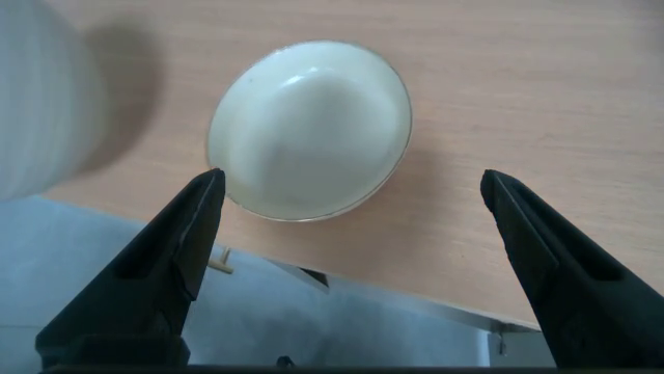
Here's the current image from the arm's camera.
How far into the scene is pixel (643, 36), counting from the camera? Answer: 226 mm
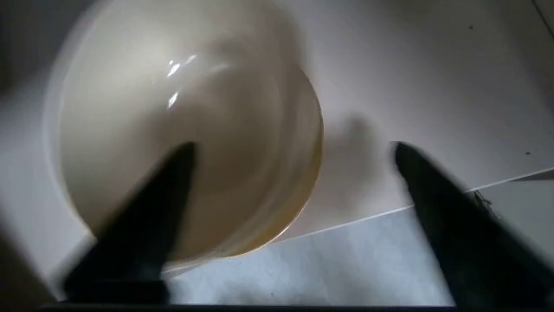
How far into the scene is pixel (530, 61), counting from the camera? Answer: 158 mm
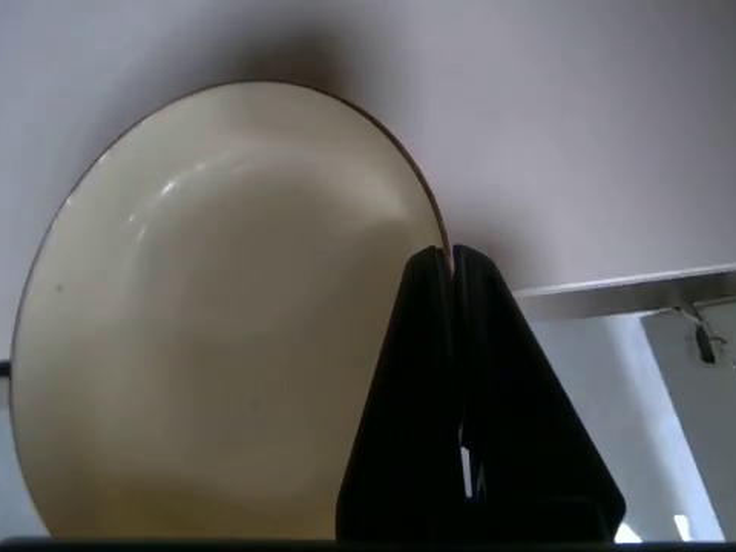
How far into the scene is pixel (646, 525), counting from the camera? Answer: 511 mm
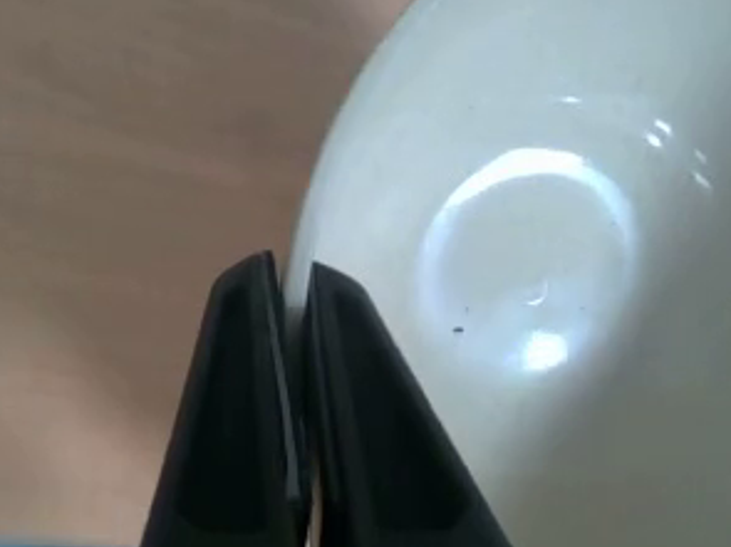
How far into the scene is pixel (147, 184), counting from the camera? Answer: 191 mm
